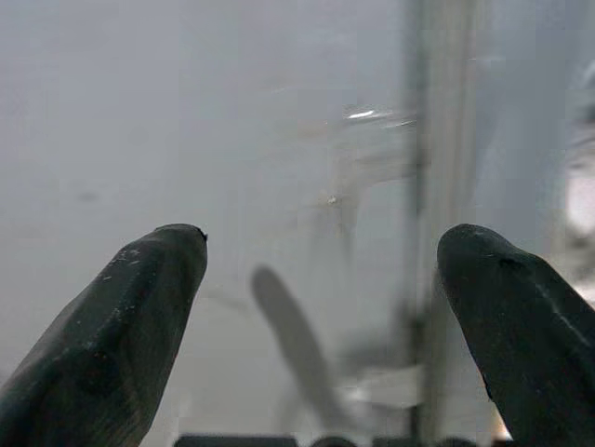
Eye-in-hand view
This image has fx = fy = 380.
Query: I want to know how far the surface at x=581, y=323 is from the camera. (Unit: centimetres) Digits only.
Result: 6.2
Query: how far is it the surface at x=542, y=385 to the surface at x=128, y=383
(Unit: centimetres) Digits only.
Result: 7.2
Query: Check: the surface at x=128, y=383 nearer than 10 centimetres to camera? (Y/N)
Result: Y
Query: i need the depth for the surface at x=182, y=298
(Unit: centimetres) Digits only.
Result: 8.7
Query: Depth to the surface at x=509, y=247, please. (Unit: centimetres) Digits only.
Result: 8.2
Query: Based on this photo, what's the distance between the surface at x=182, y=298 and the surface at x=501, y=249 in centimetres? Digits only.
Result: 7.1
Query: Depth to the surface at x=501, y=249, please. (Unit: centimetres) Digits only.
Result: 8.2
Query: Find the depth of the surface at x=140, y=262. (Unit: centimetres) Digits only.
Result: 7.5
